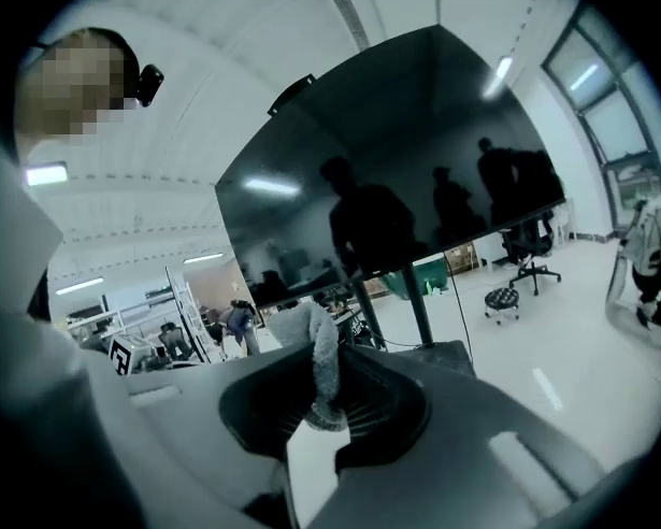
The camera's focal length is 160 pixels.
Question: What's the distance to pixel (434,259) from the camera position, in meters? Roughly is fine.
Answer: 2.39 m

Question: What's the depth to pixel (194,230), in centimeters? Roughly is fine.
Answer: 300 cm

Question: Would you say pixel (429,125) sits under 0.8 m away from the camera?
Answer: yes

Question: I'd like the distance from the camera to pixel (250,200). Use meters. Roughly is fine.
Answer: 0.63 m

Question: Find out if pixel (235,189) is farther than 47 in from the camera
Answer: no

